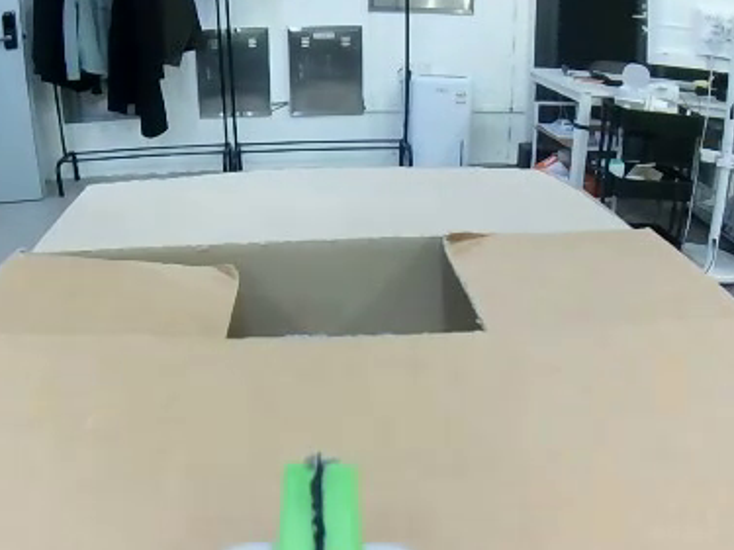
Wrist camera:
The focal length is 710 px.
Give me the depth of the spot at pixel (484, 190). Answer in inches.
16.8 in
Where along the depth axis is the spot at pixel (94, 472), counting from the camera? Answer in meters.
0.172 m
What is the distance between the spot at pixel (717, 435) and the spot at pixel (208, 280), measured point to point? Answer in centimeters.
23.2 cm
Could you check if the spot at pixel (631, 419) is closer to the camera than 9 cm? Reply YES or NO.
NO
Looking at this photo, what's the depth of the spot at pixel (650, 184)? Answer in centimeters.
259.8 cm
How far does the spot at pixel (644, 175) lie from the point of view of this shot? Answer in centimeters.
265.5 cm
